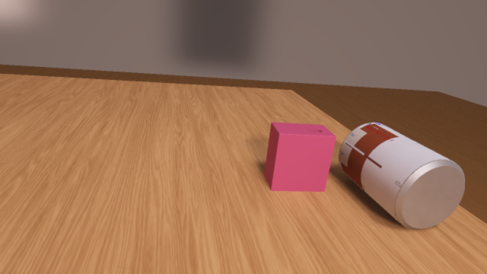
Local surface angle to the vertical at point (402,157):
53°
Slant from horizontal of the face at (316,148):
90°
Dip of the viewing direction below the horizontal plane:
21°
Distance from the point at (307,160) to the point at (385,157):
76mm
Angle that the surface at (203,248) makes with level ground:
0°
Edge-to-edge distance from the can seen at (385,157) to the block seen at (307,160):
23mm
